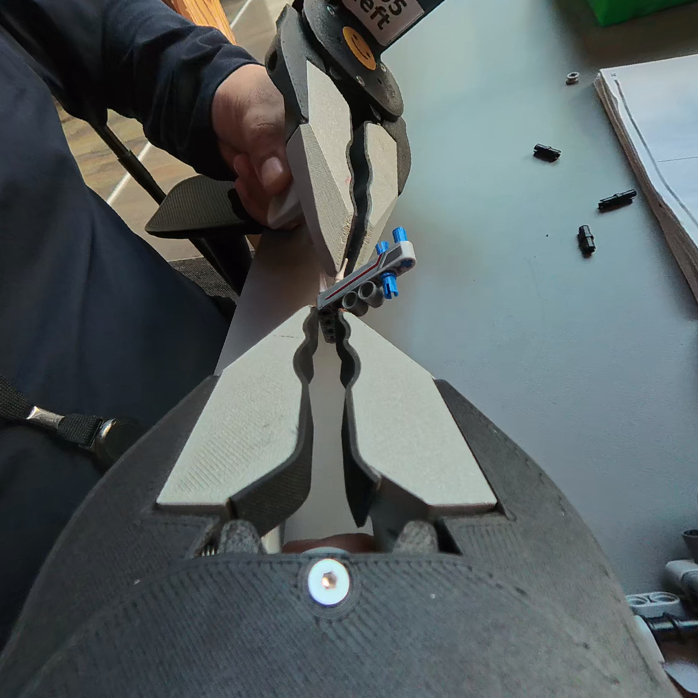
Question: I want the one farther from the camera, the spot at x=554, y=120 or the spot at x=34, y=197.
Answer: spot at x=554, y=120

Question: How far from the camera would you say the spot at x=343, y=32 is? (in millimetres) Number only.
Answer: 181

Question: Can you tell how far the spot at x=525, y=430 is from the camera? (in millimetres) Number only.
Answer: 154

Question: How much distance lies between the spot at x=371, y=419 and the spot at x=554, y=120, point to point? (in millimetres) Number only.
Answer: 272

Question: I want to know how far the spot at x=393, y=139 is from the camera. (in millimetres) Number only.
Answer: 192

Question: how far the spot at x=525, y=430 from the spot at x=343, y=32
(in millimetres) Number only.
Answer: 218

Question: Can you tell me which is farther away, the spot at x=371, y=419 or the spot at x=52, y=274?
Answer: spot at x=52, y=274

